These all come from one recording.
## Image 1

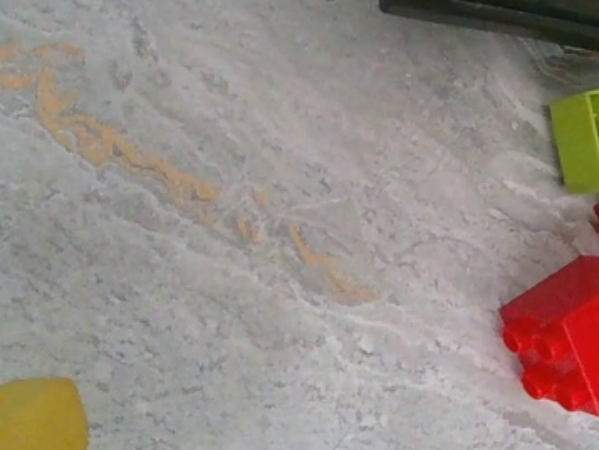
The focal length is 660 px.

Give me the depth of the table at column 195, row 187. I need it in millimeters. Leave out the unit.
180
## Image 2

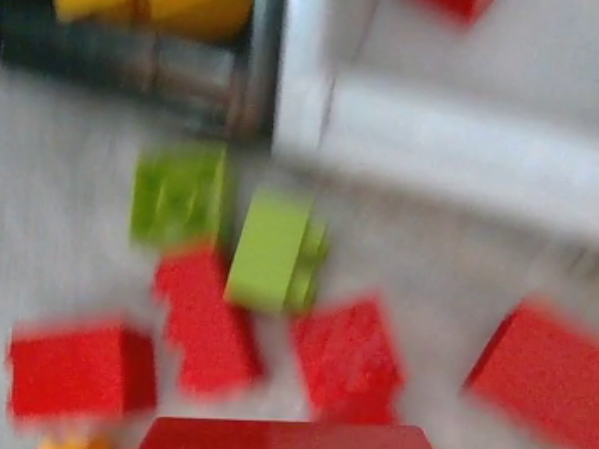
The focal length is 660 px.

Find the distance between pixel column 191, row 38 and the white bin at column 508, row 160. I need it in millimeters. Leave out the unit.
125
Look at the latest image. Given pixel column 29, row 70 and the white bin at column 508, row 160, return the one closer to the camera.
white bin at column 508, row 160
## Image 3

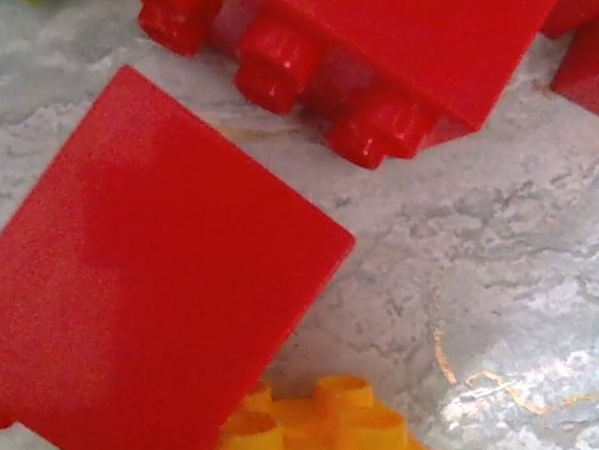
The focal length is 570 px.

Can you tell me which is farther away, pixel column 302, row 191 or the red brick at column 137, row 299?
pixel column 302, row 191
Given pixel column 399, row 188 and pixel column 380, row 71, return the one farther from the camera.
pixel column 399, row 188
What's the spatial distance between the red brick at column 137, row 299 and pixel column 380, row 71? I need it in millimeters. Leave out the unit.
36
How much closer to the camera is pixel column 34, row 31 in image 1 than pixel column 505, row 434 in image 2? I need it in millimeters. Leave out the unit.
42
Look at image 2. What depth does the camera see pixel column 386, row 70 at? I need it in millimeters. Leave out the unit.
246
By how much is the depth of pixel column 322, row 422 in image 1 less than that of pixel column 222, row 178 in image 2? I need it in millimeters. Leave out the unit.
34
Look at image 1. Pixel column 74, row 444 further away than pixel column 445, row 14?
no
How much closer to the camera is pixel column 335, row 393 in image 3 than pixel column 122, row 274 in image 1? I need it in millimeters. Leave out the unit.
95
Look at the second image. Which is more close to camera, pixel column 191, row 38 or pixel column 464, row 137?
pixel column 464, row 137
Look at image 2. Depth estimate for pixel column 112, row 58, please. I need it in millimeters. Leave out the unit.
221
